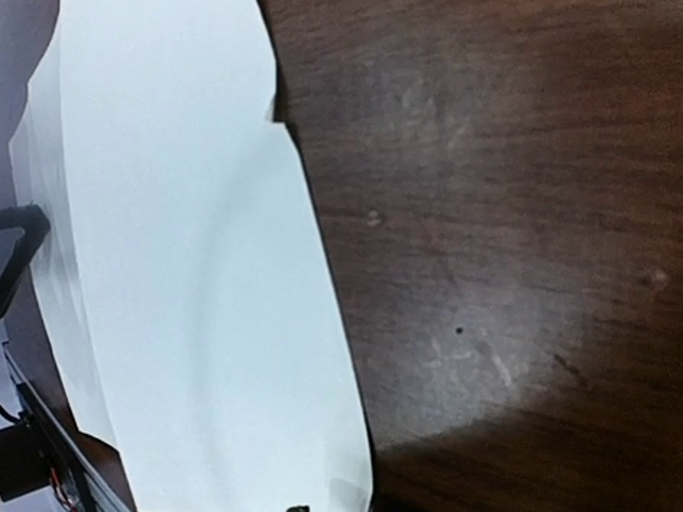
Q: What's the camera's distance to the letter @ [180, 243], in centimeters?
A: 12.0 cm
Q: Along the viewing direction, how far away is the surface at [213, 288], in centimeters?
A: 11.4 cm
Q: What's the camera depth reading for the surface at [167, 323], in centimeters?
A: 13.5 cm
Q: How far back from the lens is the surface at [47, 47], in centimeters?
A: 18.7 cm
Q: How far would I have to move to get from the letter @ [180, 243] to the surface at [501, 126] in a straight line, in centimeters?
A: 8.7 cm
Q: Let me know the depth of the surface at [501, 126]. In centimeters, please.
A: 6.1 cm
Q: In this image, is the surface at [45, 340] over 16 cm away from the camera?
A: Yes
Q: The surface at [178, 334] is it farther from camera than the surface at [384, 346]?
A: Yes
